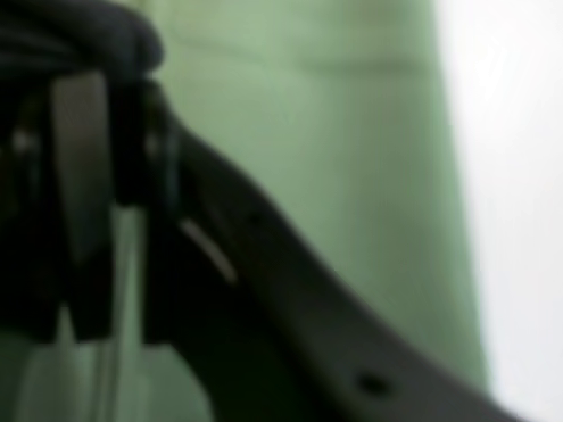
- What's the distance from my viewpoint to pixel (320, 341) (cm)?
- 7 cm
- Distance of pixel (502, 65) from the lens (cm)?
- 38 cm
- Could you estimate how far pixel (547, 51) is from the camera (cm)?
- 40 cm
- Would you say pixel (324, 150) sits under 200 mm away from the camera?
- nope
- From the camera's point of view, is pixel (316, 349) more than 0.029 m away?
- yep
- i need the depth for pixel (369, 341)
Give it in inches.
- 3 in
